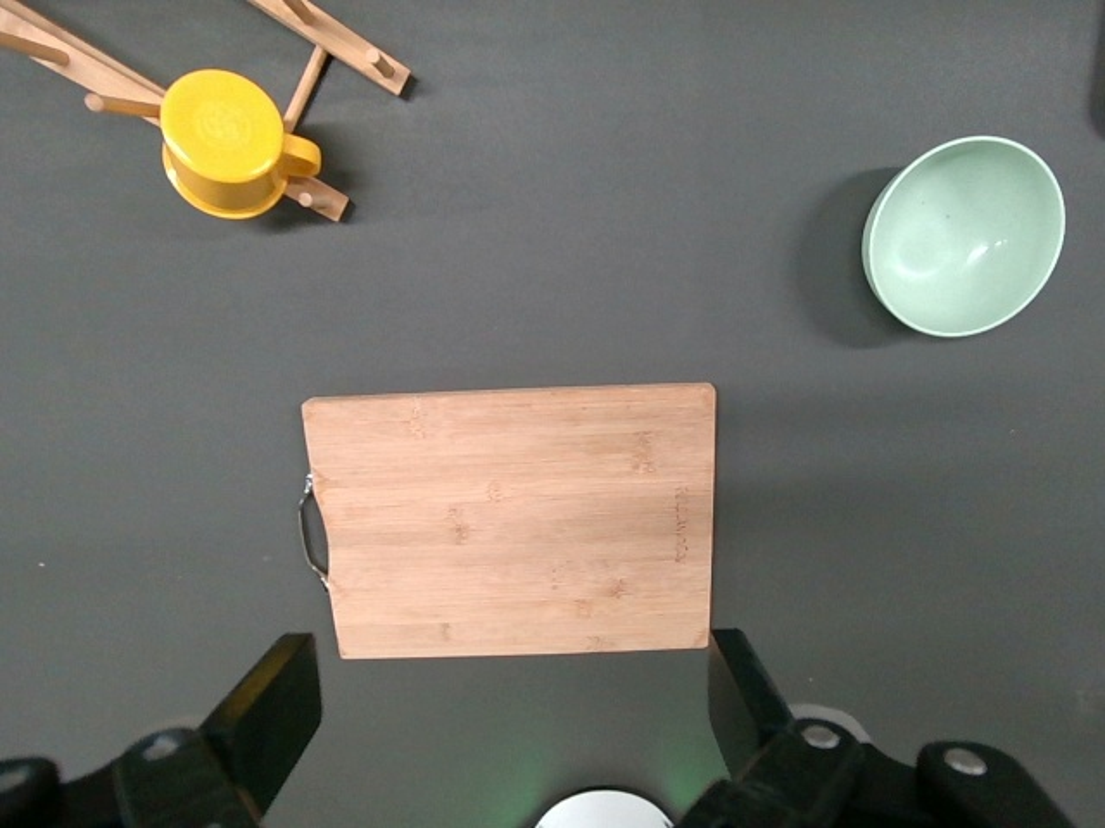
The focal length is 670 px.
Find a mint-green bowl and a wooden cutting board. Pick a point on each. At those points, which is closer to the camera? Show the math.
Mint-green bowl: pixel (962, 235), depth ≈ 50.1 cm
Wooden cutting board: pixel (510, 518), depth ≈ 56.1 cm
Compare the depths: 50.1 < 56.1
Closer to the camera: mint-green bowl
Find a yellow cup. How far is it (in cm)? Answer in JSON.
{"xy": [225, 144], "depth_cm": 39.4}
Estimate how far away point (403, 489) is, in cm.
55.4
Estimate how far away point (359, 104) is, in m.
0.486
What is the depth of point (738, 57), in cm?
47.9
